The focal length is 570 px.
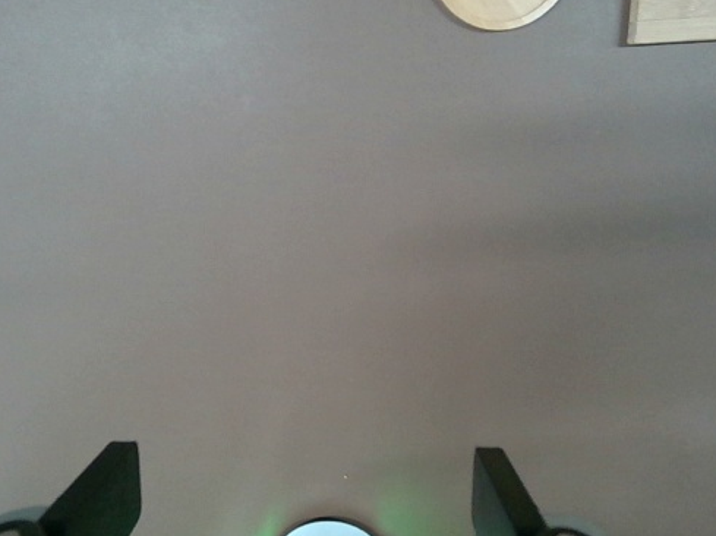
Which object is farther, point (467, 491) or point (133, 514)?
point (467, 491)

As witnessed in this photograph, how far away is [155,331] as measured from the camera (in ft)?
2.121

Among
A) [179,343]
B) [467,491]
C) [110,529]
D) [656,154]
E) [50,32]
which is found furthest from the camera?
[467,491]

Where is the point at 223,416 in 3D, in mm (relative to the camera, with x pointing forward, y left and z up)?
(684, 163, -180)

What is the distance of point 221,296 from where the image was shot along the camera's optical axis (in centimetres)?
63.4

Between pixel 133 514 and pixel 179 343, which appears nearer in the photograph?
pixel 133 514

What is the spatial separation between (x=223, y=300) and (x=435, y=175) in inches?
10.69

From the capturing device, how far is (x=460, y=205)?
0.606 m

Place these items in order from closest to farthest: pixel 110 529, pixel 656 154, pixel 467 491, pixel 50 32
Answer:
pixel 110 529
pixel 50 32
pixel 656 154
pixel 467 491

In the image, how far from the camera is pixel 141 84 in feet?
1.837

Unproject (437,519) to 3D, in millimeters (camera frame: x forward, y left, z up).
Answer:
(737, -102, -325)

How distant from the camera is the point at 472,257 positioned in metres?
0.624

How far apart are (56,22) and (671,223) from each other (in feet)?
2.179

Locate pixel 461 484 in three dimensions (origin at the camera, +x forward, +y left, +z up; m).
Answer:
(0.720, -0.131, -0.273)

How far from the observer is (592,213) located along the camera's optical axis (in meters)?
0.611

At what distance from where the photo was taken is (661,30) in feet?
1.764

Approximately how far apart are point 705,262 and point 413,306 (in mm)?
324

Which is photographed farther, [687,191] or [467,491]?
[467,491]

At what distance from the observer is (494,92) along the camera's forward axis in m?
0.570

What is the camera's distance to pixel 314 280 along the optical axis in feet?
2.066

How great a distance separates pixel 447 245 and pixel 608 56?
24.4 centimetres

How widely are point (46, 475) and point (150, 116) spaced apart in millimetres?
478

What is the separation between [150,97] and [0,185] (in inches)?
7.56
